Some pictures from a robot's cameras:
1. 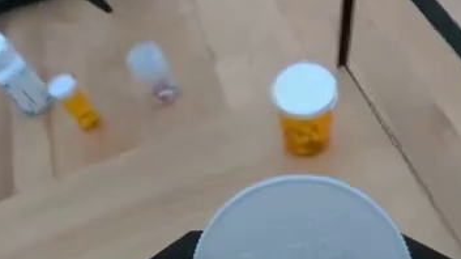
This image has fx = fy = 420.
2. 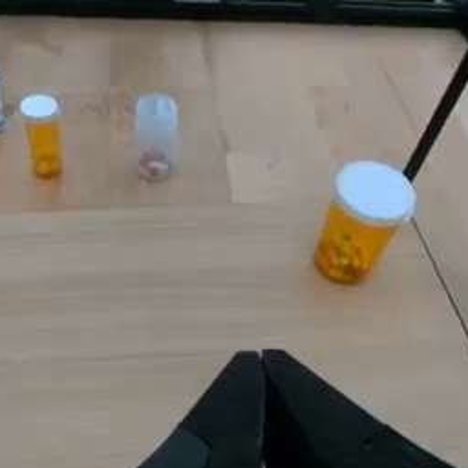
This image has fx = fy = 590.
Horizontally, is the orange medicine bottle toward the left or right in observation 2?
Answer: Right
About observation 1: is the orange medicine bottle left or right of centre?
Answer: Left
